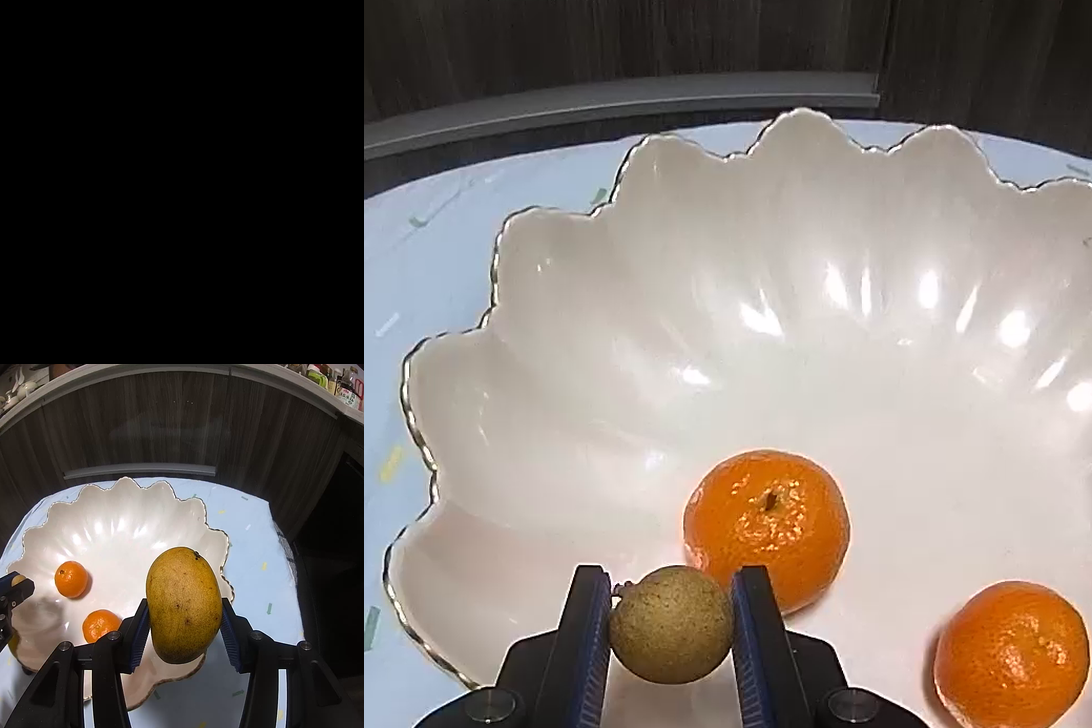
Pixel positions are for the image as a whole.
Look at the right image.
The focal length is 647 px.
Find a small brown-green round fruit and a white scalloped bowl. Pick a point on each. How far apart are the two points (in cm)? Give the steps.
Small brown-green round fruit: at (673, 624), depth ~ 10.6 cm
White scalloped bowl: at (888, 338), depth ~ 24.5 cm
Offset in the image plane ~ 11.0 cm
Depth offset = 24.5 - 10.6 = 13.9 cm
Total distance = sqrt(offset in the image plane**2 + depth offset**2) = sqrt(11.0**2 + 13.9**2) = 17.7 cm
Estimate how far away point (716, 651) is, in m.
0.108
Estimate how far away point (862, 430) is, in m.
0.226
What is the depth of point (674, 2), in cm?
43.5
